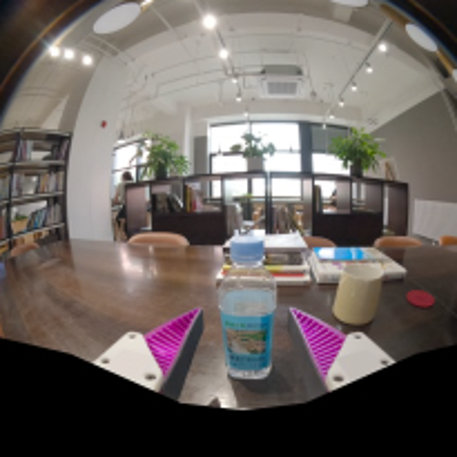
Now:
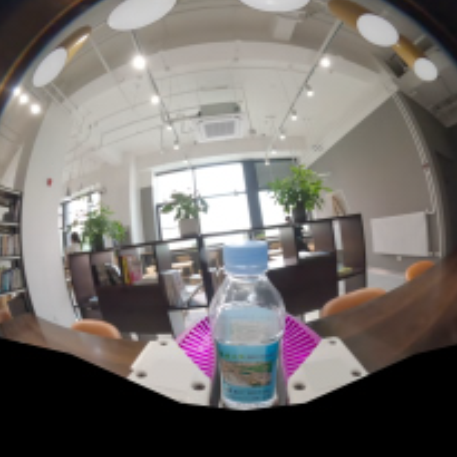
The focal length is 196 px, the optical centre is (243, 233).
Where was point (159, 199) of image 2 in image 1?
[213, 148]
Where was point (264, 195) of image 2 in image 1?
[318, 156]
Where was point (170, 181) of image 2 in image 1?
[225, 133]
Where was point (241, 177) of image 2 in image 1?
[297, 137]
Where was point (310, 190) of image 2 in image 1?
[368, 152]
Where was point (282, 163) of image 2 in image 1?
[337, 130]
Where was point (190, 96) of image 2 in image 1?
[252, 56]
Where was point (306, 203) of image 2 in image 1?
[362, 163]
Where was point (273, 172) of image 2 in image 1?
[328, 137]
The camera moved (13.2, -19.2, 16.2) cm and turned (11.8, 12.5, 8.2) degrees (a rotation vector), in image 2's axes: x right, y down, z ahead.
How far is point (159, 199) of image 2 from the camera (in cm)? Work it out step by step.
Same point in image 1: (213, 148)
Lens distortion: too large to triangulate
Depth by eye ≈ 594.5 cm
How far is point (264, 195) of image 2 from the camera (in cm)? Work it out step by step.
Same point in image 1: (318, 156)
Lens distortion: too large to triangulate
Depth by eye ≈ 617.8 cm
